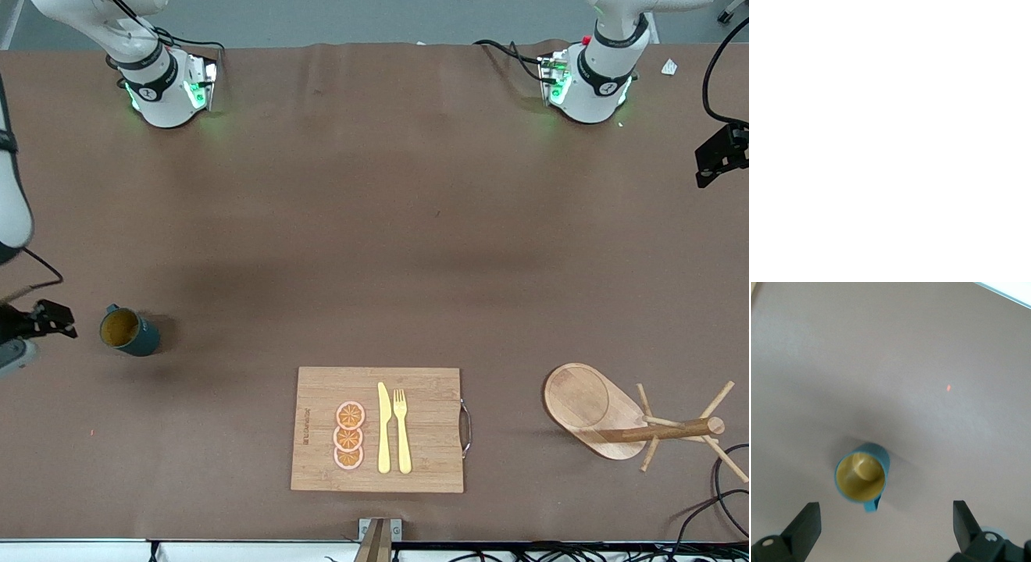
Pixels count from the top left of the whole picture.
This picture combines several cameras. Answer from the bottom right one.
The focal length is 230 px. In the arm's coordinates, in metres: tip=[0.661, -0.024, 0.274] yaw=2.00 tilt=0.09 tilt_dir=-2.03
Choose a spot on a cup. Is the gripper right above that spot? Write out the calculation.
Cup: at (861, 477)
Going straight down, the gripper lands at: (902, 447)
Gap right in the picture ≈ -0.080 m
Gap up in the picture ≈ -0.058 m
Picture right, in the arm's axes = (cos(yaw), sin(yaw)) = (cos(2.00), sin(2.00)) = (-0.416, 0.909)
Picture up, in the arm's axes = (-sin(yaw), cos(yaw)) = (-0.909, -0.416)
Move = gap right × picture right + gap up × picture up = -0.080 × (-0.416, 0.909) + (-0.058) × (-0.909, -0.416) = (0.086, -0.049) m
New position = tip + move = (0.661, -0.024) + (0.086, -0.049) = (0.747, -0.073) m
Length of the move = √(0.086² + (-0.049)²) = 0.099 m
Lined up (within 0.02 m)? 0.099 ≥ 0.02, so no
